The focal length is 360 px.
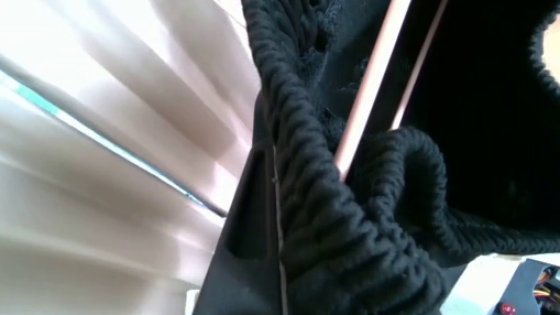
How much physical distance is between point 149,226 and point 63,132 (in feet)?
1.39

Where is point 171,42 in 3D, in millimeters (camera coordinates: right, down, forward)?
(-241, -254, 784)

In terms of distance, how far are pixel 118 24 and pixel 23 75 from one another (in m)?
0.18

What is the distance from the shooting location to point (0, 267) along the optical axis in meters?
0.65

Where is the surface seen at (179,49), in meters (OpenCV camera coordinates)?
(-0.232, -0.250, 0.822)

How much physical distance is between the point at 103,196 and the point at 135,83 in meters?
0.27

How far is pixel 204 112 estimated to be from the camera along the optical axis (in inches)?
36.88

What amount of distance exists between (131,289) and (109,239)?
230mm

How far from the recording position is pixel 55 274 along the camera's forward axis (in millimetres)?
757

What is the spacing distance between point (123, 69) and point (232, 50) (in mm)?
313

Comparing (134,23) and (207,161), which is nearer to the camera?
(134,23)

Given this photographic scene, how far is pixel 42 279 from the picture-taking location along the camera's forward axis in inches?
28.87

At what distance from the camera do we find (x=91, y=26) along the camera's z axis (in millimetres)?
624

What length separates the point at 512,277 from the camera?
2.892ft

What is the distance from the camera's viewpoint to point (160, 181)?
0.88 m

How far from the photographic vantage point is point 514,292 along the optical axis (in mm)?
868

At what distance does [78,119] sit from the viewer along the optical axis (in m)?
0.65

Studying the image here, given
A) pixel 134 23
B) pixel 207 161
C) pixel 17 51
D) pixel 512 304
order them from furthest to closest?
pixel 207 161 > pixel 512 304 > pixel 134 23 > pixel 17 51

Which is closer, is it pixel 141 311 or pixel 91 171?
pixel 91 171

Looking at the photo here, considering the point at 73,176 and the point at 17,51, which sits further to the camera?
the point at 73,176

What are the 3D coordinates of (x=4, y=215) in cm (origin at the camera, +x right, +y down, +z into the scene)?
(-48.9, 10.3, 60.9)

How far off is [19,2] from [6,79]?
0.377 ft

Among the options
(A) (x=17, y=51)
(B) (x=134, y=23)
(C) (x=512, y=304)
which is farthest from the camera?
(C) (x=512, y=304)
